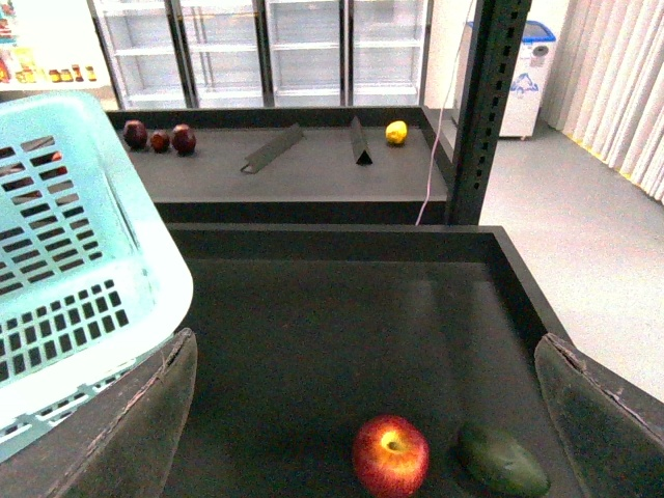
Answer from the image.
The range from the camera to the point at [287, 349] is 0.622 metres.
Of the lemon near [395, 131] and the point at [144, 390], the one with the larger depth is the lemon near [395, 131].
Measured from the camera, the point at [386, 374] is 0.582 metres away.
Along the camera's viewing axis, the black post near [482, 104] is 0.668 metres out.
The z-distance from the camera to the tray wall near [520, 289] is 0.645 metres.
